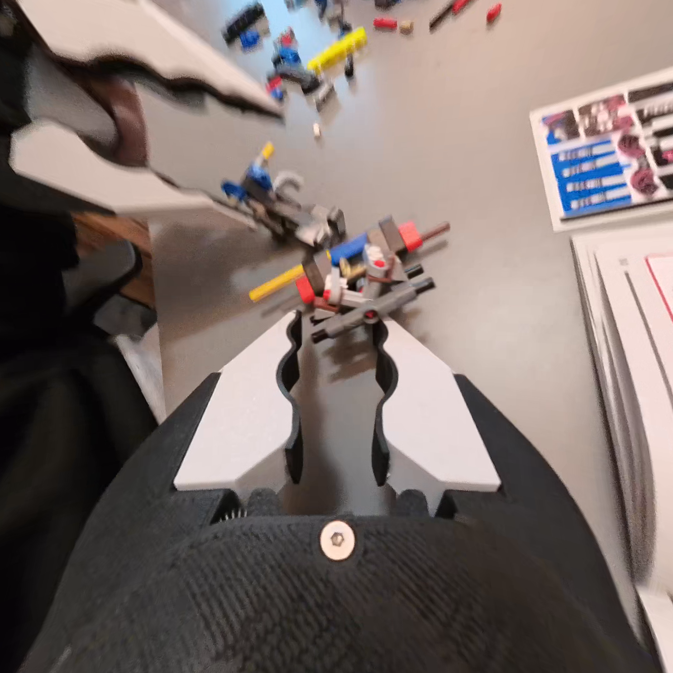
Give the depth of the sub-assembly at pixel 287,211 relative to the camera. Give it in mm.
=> 176 millimetres from the camera.
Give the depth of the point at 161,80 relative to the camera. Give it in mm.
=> 128 millimetres from the camera.
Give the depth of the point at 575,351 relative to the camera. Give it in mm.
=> 120 millimetres from the camera.
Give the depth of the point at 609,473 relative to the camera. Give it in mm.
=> 104 millimetres from the camera.
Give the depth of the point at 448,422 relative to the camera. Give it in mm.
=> 76 millimetres from the camera.
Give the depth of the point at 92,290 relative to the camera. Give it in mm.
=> 344 millimetres from the camera.
